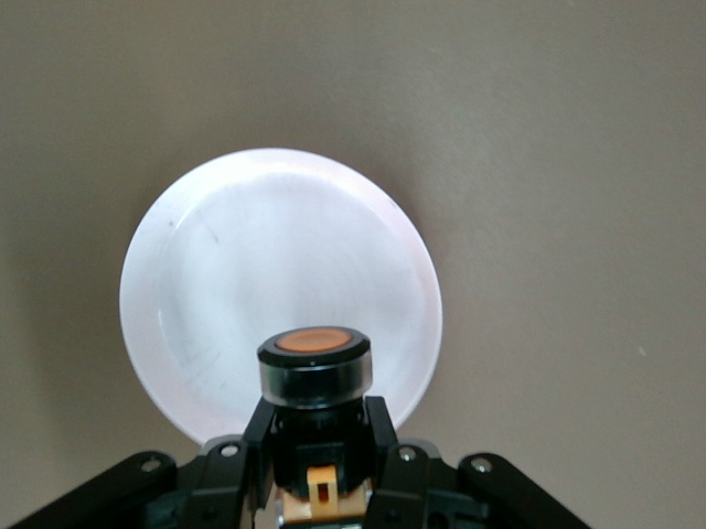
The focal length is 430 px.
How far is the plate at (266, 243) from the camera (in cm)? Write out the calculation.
Real size ≈ 18.3 cm
Edge pixels: (120, 305), (436, 278)
Size in the image = √((436 - 120)² + (305 - 278)²) = 317 px
Distance from the camera = focal length · real size / size in the image = 430 · 18.3 / 317 = 24.8 cm
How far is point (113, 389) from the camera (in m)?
0.28
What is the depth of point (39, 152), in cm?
25.7
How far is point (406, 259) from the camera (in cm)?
23.3
